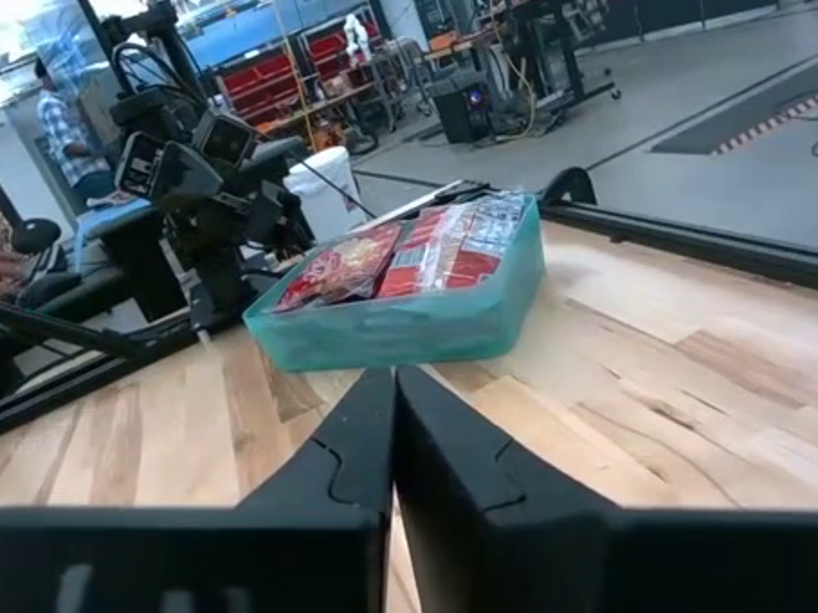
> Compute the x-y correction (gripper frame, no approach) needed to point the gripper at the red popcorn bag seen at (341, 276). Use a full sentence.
In the gripper's own frame, pointing the fingers straight at the red popcorn bag seen at (341, 276) calls for a shift of 1.0 cm to the left and 11.8 cm down.
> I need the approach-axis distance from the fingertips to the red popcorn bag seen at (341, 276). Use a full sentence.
The red popcorn bag seen at (341, 276) lies ahead of the gripper tips, along the gripper axis, by 41.0 cm.
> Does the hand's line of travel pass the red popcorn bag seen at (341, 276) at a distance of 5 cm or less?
no
